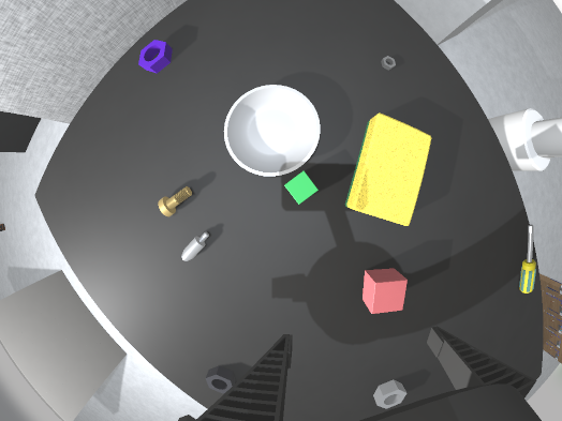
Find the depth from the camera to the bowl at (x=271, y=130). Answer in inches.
Around 8.0in
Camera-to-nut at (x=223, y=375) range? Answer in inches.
Around 8.9in
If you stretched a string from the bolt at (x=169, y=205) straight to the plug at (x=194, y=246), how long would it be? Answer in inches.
Around 1.8in
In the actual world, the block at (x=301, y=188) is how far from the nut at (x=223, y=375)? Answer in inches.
Around 9.1in
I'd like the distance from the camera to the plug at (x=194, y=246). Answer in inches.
Around 8.3in
